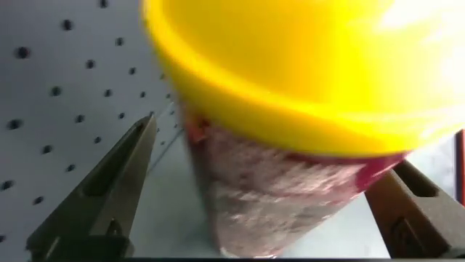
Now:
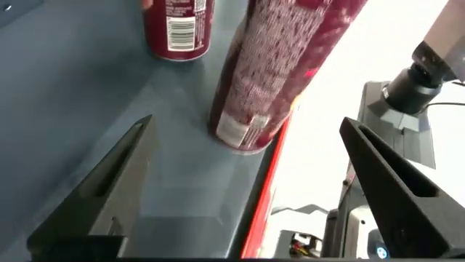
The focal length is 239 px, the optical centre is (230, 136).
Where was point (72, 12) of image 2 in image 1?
[169, 191]
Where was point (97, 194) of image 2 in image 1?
on the gripper
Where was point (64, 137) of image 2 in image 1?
out of view
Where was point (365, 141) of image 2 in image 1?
on the gripper
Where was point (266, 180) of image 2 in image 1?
out of view
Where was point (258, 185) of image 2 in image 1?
out of view
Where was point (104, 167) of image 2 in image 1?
on the gripper
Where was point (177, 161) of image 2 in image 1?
out of view
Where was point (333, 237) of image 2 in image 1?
out of view
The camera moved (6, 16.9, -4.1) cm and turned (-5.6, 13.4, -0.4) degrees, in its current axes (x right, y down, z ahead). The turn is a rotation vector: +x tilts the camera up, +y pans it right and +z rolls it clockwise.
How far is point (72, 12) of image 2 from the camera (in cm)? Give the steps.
Same point in image 1: (169, 191)
Lens distortion: small
Without the rotation = (169, 191) rotated by (5.6, -13.4, 0.4) degrees = (106, 170)
Disparity in y = 170 − 12 = 158 px
Pixels from centre = 170 − 136 = 34 px
Depth = (focal length × move down − pixels from centre × move ahead) ÷ disparity = (239 × 16.9 − 34 × (-4.1)) ÷ 158 = (4039.1 − (-139.4)) ÷ 158 = 4178.5 ÷ 158 = 26.4 cm
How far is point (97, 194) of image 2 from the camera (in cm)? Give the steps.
Same point in image 1: it moves with the camera, so can't triangulate
Depth by eye ≈ 7.9 cm
